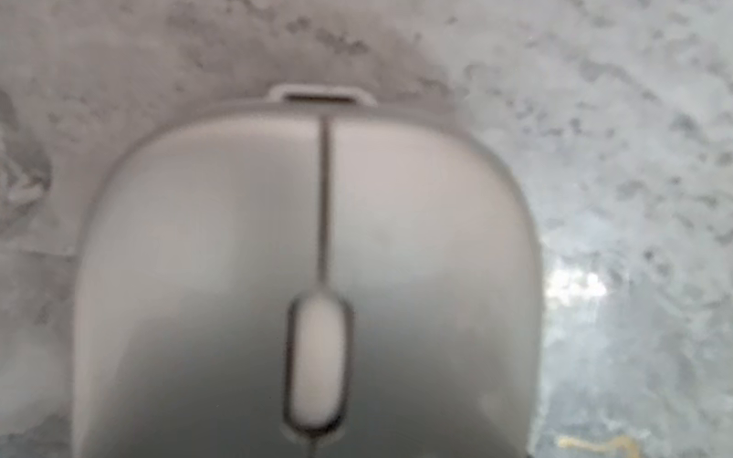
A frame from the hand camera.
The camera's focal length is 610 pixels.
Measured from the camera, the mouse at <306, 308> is 0.063 m away.
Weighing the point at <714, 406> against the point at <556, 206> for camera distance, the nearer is the point at <556, 206>.
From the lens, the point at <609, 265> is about 0.096 m away.
